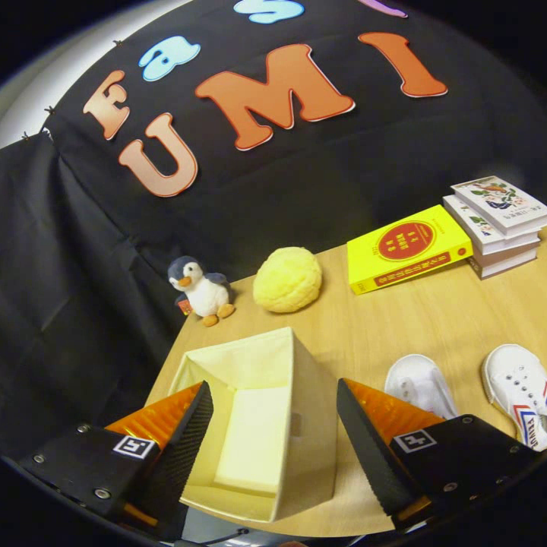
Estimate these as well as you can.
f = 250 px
Question: If this photo were flipped vertically, top to bottom, would the yellow book be on the right or left side of the yellow fluffy ball?
Answer: Right.

Question: From the viewpoint of someone standing in front of the camera but facing toward the lens, on which side, right or left, does the yellow book sit relative to the toy penguin?
Answer: Left.

Question: To touch the yellow fluffy ball and then the toy penguin, should the gripper travel to the left or right?
Answer: Left.

Question: A list sorted from nearest to farthest from the camera puts the yellow book before the toy penguin. Is that order wrong or correct?
Answer: Correct.

